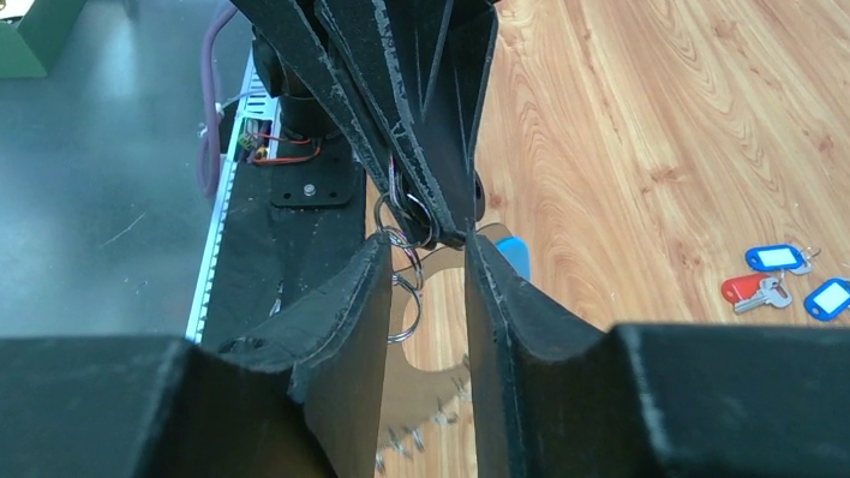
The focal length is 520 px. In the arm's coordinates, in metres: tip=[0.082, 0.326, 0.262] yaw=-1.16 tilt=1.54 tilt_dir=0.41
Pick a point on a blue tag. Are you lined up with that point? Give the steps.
Blue tag: at (834, 294)
Spot straight below the gripper: (403, 443)
Gap right in the picture ≈ 0.346 m
Gap up in the picture ≈ 0.109 m
Picture right, in the arm's axes = (cos(yaw), sin(yaw)) = (cos(-1.16), sin(-1.16)) = (0.399, -0.917)
Picture up, in the arm's axes = (-sin(yaw), cos(yaw)) = (0.917, 0.399)
Move = gap right × picture right + gap up × picture up = 0.346 × (0.399, -0.917) + 0.109 × (0.917, 0.399) = (0.238, -0.274) m
Goal = tip + move = (0.082, 0.326) + (0.238, -0.274) = (0.320, 0.052) m
Distance to move = √(0.238² + (-0.274)²) = 0.363 m
Lined up (within 0.02 m)? 0.363 ≥ 0.02, so no
